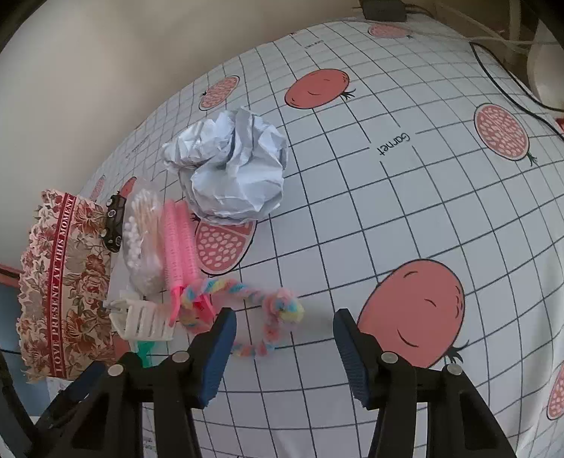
Between the spot at pixel (281, 437) and the spot at pixel (142, 128), the greater distance from the camera belongs to the spot at pixel (142, 128).
Between the spot at pixel (219, 427) and the spot at pixel (120, 174), the greater distance from the camera belongs to the spot at pixel (120, 174).
Between the spot at pixel (451, 165) and the spot at pixel (178, 357), the greater distance from the camera belongs to the spot at pixel (451, 165).
The spot at pixel (153, 79) appears at a camera distance of 34.4 centimetres.
The distance from the spot at pixel (120, 174) to the spot at pixel (219, 427) is 39.2 centimetres.
Between the spot at pixel (451, 165) and the spot at pixel (142, 128), the distance is 46.7 centimetres.
